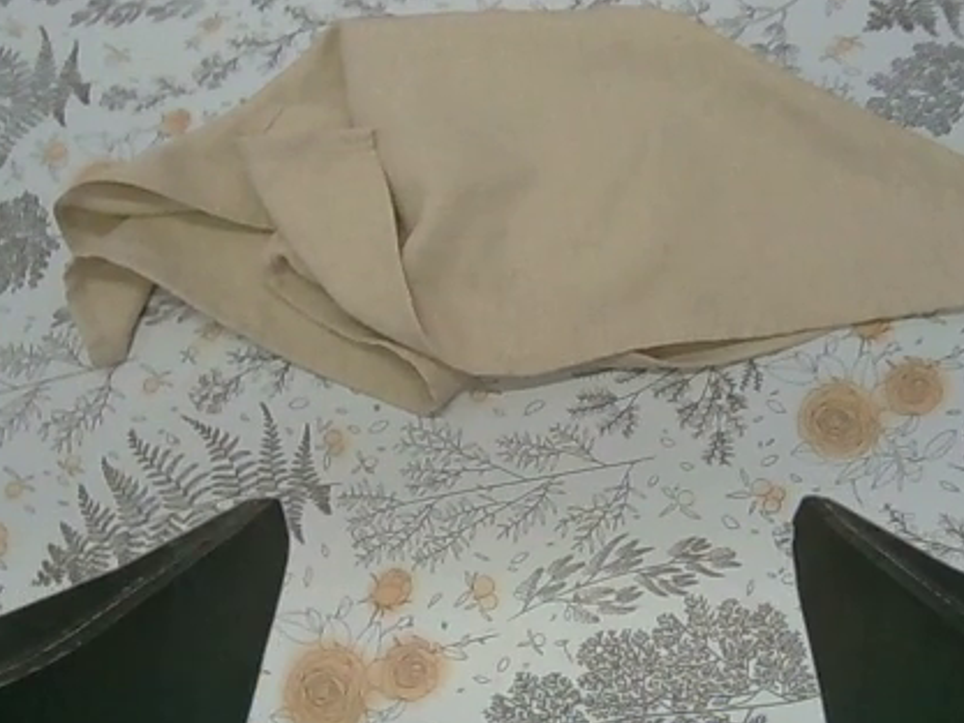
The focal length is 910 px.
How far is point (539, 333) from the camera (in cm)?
46.0
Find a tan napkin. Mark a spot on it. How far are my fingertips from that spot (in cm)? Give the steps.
Where the fingertips would meet: pixel (535, 519), depth ≈ 14.9 cm
Tan napkin: pixel (454, 202), depth ≈ 46.7 cm
Ahead = object depth - fingertip depth = 46.7 - 14.9 = 31.8 cm
Right of the fingertips ≈ -4.5 cm
Down from the fingertips ≈ -12.2 cm
Total distance = √(ahead² + right² + down²) = √(31.8² + (-4.5)² + (-12.2)²) = 34.4 cm
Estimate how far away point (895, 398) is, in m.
0.447
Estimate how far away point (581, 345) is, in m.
0.454
